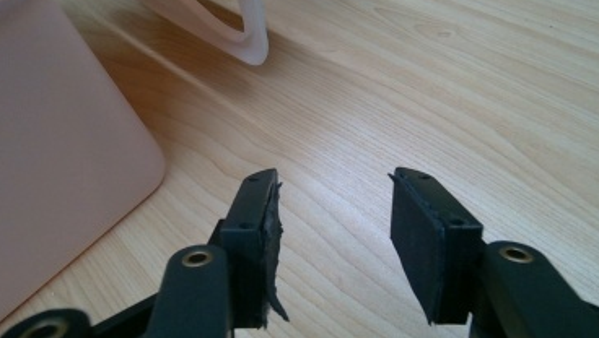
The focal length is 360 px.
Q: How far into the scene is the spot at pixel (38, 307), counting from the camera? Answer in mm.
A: Roughly 188 millimetres.
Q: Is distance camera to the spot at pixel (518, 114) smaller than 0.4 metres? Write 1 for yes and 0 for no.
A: 1
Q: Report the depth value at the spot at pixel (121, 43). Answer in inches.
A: Roughly 12.1 inches.
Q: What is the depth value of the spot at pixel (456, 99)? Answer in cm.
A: Roughly 22.9 centimetres.
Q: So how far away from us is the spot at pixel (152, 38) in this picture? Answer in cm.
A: Roughly 30.5 centimetres.
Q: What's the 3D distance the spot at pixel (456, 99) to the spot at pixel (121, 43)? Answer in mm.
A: Roughly 275 millimetres.
